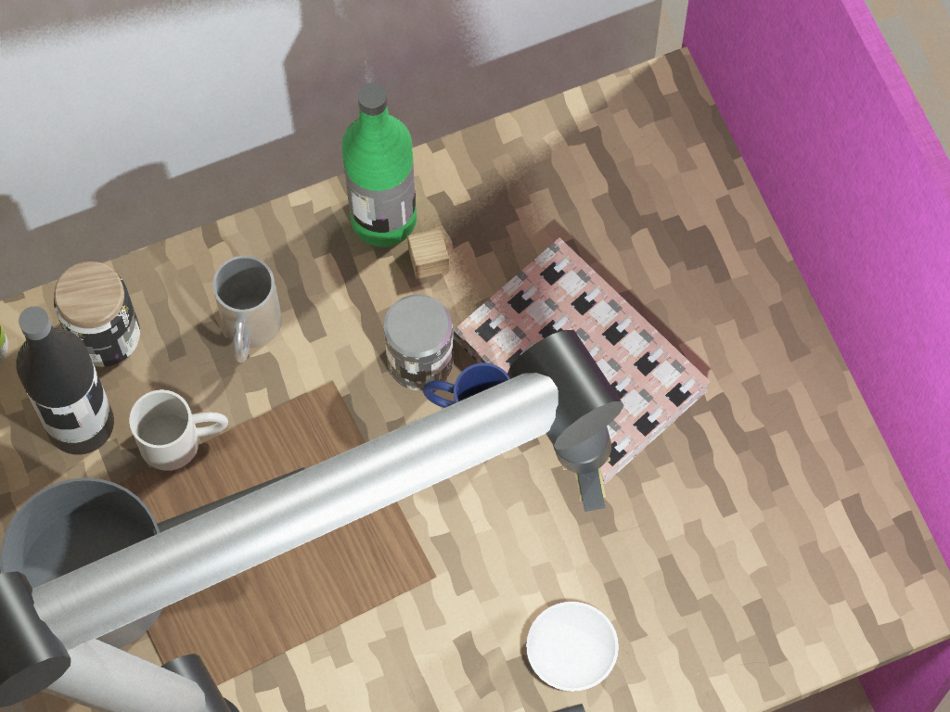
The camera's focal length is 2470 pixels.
[INFO] the book at pixel (605, 332) or the point at (891, 69) farther away: The book at pixel (605, 332).
[INFO] Euclidean the can at pixel (418, 341)–the book at pixel (605, 332): 0.23 m.
[INFO] the can at pixel (418, 341) depth: 2.66 m.
[INFO] the bottle at pixel (379, 171) camera range: 2.65 m.
[INFO] distance camera to the point at (545, 2): 2.91 m.
[INFO] the point at (407, 519) depth: 2.71 m.
[INFO] the point at (853, 549) camera distance: 2.69 m.
